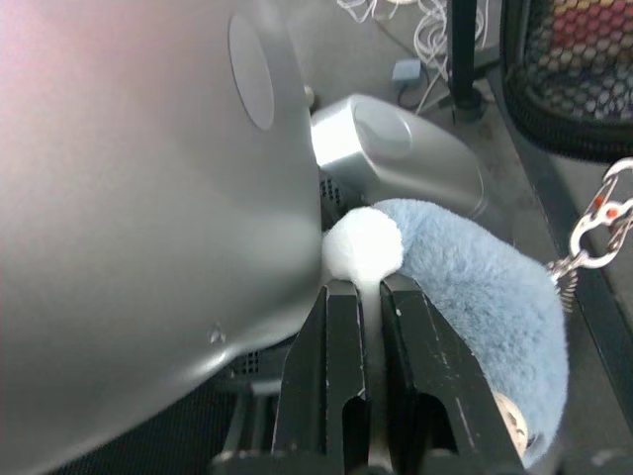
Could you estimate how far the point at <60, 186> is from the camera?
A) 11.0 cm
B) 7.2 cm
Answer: B) 7.2 cm
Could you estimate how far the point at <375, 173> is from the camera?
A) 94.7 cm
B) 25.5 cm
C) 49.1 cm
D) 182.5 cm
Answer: B) 25.5 cm
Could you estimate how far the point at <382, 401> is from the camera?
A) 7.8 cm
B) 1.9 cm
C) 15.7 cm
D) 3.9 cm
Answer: A) 7.8 cm
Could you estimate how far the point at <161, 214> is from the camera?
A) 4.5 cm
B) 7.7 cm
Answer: B) 7.7 cm
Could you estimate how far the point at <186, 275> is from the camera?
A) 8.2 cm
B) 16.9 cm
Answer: A) 8.2 cm
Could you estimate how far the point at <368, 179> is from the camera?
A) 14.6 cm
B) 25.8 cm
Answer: B) 25.8 cm
